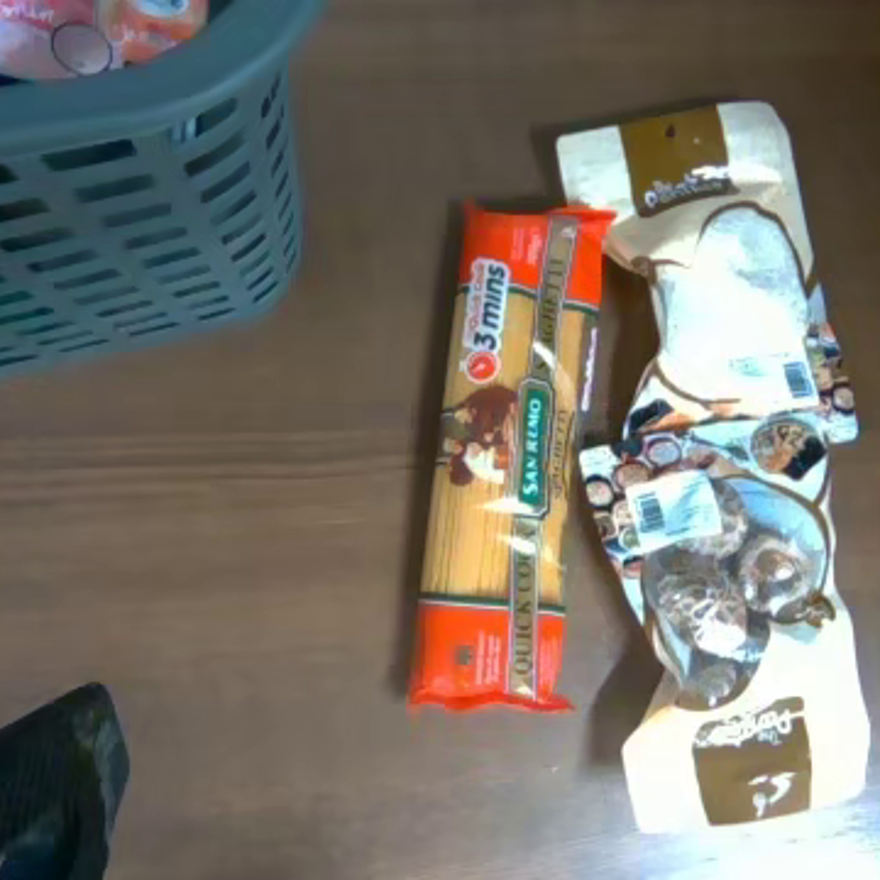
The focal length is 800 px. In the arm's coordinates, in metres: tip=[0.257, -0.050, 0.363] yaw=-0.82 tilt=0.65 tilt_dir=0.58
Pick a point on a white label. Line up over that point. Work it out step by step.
White label: pixel (673, 502)
Spot straight below the gripper: (436, 636)
Offset right in the image ~ 0.136 m
Offset up in the image ~ 0.075 m
Image right, in the arm's axes = (cos(yaw), sin(yaw)) = (cos(-0.82), sin(-0.82)) = (0.682, -0.731)
Image up, in the arm's axes = (-sin(yaw), cos(yaw)) = (0.731, 0.682)
Move = offset right * image right + offset up * image up = 0.136 * (0.682, -0.731) + 0.075 * (0.731, 0.682) = (0.148, -0.048) m
Goal = tip + move = (0.257, -0.050) + (0.148, -0.048) = (0.405, -0.098) m
Distance to move = sqrt(0.148**2 + (-0.048)**2) = 0.156 m
Lined up already (within 0.02 m)? 0.156 >= 0.02, so no
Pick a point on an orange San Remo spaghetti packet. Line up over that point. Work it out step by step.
Orange San Remo spaghetti packet: pixel (519, 355)
Spot straight below the gripper: (436, 636)
Offset right in the image ~ 0.043 m
Offset up in the image ~ 0.158 m
Image right, in the arm's axes = (cos(yaw), sin(yaw)) = (cos(-0.82), sin(-0.82)) = (0.682, -0.731)
Image up, in the arm's axes = (-sin(yaw), cos(yaw)) = (0.731, 0.682)
Move = offset right * image right + offset up * image up = 0.043 * (0.682, -0.731) + 0.158 * (0.731, 0.682) = (0.145, 0.076) m
Goal = tip + move = (0.257, -0.050) + (0.145, 0.076) = (0.402, 0.026) m
Distance to move = sqrt(0.145**2 + 0.076**2) = 0.164 m
Lined up already (within 0.02 m)? 0.164 >= 0.02, so no
